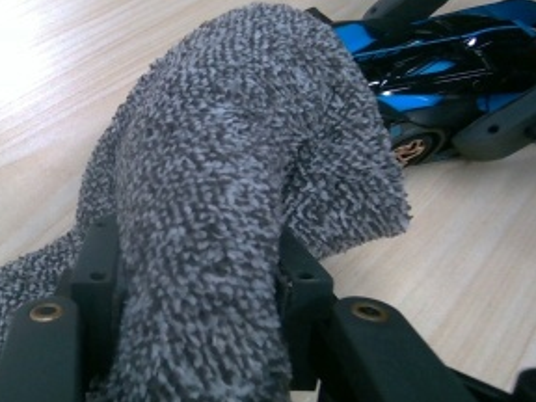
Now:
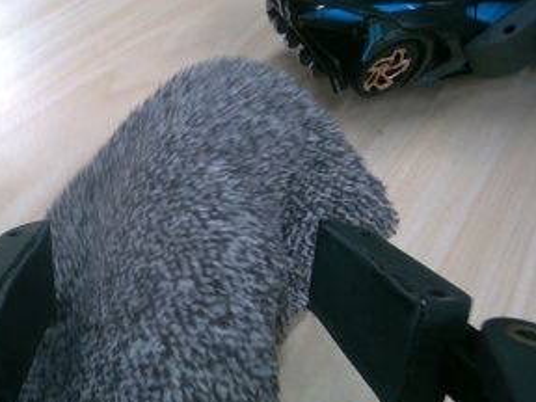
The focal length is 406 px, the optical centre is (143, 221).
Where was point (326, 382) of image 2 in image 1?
hidden
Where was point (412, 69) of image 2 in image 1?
moved
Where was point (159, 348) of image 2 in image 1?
moved
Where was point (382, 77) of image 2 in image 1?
moved
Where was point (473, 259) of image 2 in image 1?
[504, 271]
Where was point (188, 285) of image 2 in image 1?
moved
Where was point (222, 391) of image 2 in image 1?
moved
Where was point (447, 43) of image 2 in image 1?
moved
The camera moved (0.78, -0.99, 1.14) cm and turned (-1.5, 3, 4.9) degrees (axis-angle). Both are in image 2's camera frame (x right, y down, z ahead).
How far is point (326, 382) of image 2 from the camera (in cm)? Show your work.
In image 1: hidden, so can't triangulate
Depth ≈ 11.8 cm
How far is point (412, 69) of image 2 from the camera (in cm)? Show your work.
In image 1: it moved, so can't triangulate
Depth ≈ 14.4 cm
